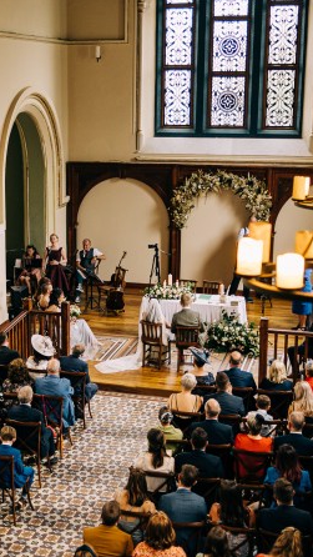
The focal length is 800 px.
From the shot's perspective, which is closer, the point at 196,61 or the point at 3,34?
the point at 3,34

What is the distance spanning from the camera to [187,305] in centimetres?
1197

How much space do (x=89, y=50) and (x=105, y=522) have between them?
12.4 m

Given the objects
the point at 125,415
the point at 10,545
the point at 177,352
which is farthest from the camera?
the point at 177,352

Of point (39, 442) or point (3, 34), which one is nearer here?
point (39, 442)

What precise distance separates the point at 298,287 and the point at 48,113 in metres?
11.6

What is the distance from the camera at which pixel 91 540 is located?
5.88 m

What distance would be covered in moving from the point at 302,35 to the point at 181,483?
467 inches

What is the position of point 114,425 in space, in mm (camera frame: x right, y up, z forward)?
(-535, -1849, 10093)

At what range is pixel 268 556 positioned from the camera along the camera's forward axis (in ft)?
17.7

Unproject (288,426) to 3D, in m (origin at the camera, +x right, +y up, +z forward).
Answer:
(1.23, -1.38, 7.44)

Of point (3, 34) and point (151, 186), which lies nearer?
point (3, 34)

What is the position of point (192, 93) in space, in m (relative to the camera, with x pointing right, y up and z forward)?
(0.76, 3.88, 16.66)

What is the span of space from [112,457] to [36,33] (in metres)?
8.93

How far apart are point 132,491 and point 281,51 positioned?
1194 centimetres

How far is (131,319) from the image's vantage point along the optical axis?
14.9m

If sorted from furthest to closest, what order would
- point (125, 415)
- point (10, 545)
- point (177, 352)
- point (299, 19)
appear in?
point (299, 19)
point (177, 352)
point (125, 415)
point (10, 545)

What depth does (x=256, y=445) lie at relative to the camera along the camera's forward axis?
7.41 metres

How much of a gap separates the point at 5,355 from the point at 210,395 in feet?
8.64

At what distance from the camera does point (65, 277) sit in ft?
48.3

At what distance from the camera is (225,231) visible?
16.5 metres

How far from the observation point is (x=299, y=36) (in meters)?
15.9

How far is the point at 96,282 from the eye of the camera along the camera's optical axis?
51.6ft
